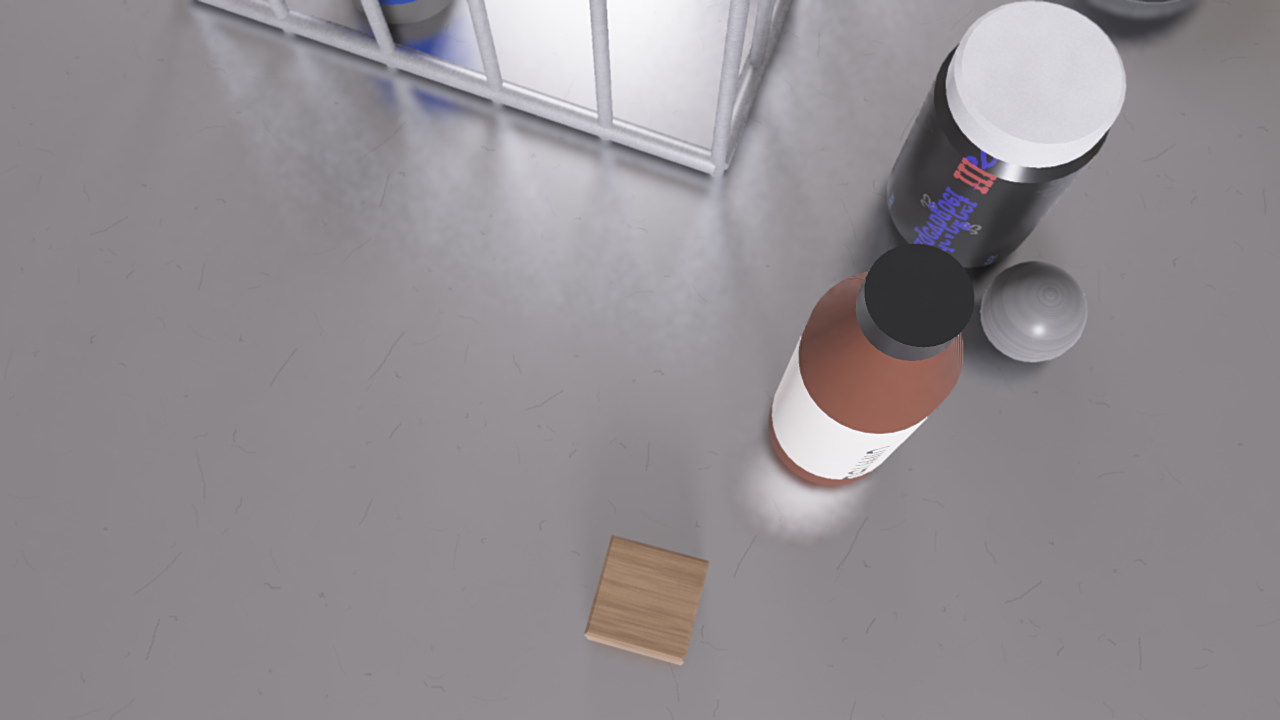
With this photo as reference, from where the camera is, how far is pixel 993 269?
0.48 m

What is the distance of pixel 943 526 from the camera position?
446 mm

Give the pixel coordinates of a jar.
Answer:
[1005, 130]

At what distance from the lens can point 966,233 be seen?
43.9 centimetres

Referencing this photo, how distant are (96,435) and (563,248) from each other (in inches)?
7.98

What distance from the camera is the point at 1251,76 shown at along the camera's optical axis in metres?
0.50

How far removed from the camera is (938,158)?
0.41 meters

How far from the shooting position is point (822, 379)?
0.35 meters

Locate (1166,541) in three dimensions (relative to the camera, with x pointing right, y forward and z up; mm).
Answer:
(205, 444, -71)

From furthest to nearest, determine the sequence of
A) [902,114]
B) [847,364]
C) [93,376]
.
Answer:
[902,114]
[93,376]
[847,364]

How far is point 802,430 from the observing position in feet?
1.31

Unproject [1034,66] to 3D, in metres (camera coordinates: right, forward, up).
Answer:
(0.133, 0.383, 0.099)

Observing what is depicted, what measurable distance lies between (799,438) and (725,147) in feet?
0.42

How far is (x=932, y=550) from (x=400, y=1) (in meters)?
0.32

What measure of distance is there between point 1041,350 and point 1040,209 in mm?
55

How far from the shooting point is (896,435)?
36.9cm

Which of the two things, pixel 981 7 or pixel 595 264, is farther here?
pixel 981 7

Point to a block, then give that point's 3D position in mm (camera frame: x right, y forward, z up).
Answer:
(646,600), at (2, 402, -85)
